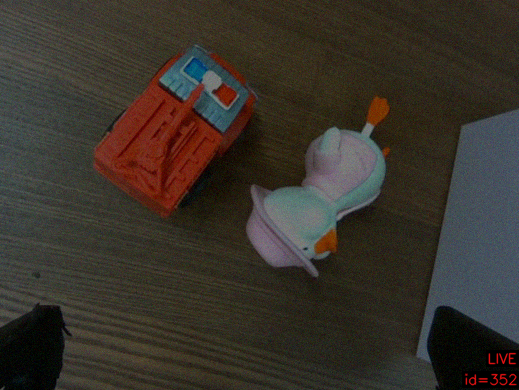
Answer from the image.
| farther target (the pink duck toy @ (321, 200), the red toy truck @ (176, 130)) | The pink duck toy |
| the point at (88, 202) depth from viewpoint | 23.0 cm |
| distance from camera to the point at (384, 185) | 29.5 cm |
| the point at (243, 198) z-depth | 26.0 cm |
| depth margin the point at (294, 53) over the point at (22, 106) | 5.8 cm |
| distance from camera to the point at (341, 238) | 28.0 cm |
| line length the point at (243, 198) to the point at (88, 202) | 9.8 cm |
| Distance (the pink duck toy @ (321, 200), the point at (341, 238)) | 6.4 cm |
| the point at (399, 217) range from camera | 29.6 cm |
